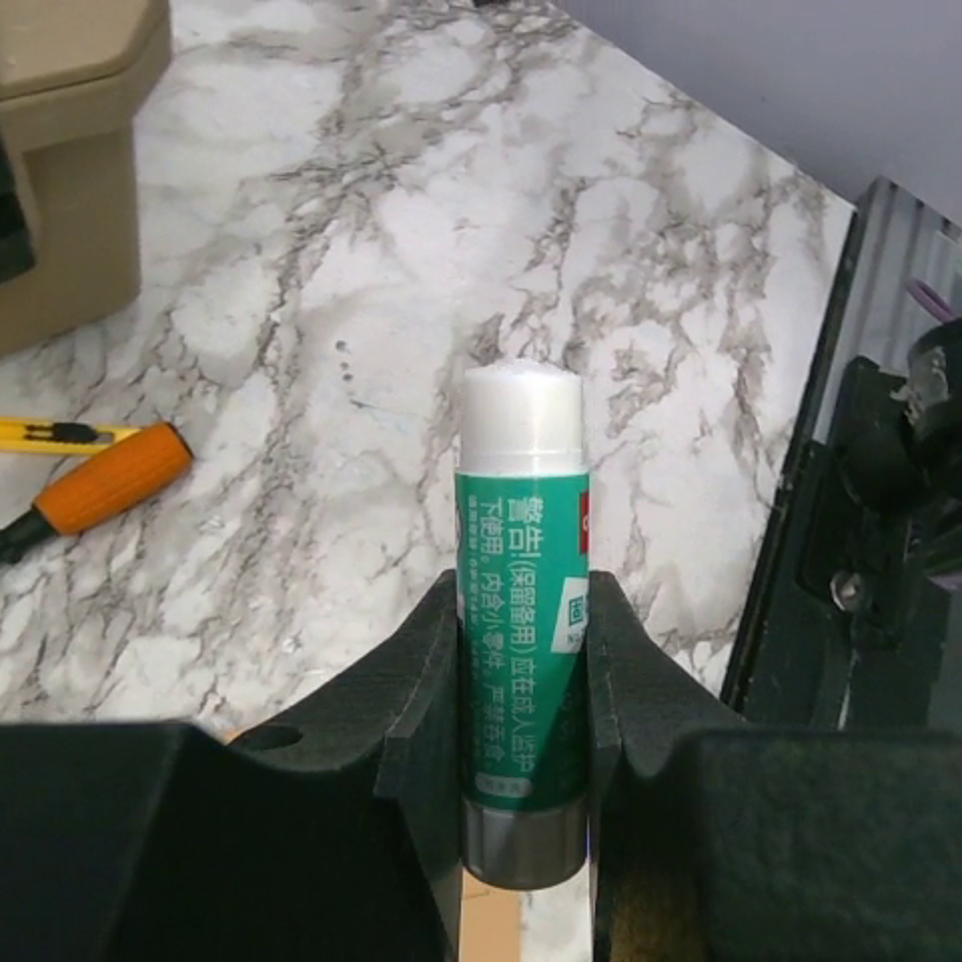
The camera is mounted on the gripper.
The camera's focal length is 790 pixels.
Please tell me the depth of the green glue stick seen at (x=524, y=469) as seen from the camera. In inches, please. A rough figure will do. It's about 4 in away.
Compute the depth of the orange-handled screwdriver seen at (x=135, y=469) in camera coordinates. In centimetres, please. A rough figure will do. Depth: 34 cm.
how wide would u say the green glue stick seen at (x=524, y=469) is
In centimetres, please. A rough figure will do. It measures about 2 cm.
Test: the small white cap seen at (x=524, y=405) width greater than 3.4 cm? nope
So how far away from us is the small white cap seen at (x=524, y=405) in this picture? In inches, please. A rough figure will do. The small white cap seen at (x=524, y=405) sits about 4 in away.
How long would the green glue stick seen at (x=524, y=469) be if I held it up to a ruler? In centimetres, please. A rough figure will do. close to 7 cm
